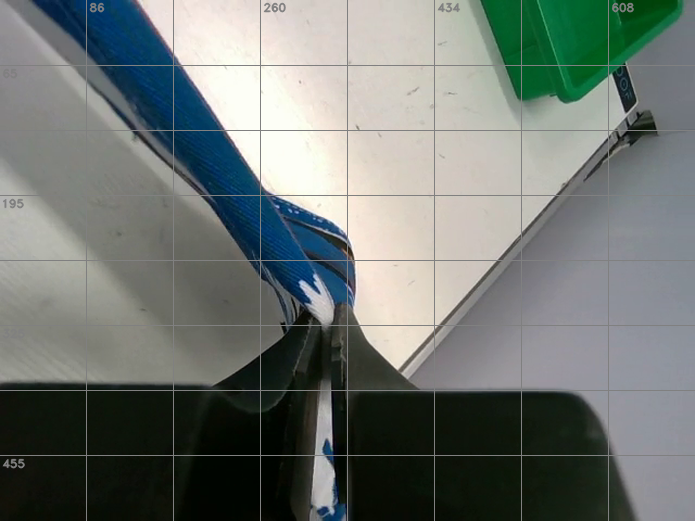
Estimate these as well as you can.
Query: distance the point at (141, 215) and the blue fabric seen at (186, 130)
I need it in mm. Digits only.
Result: 185
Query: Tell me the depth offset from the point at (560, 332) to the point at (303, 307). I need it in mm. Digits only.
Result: -230
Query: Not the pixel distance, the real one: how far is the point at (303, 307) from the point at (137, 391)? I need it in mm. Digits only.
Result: 104
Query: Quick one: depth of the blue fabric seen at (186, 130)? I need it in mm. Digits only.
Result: 110
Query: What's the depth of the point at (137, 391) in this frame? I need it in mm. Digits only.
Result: 34
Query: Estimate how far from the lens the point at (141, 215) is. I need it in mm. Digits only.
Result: 271
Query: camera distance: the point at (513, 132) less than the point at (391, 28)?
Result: nope
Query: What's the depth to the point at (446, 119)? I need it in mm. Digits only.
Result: 393
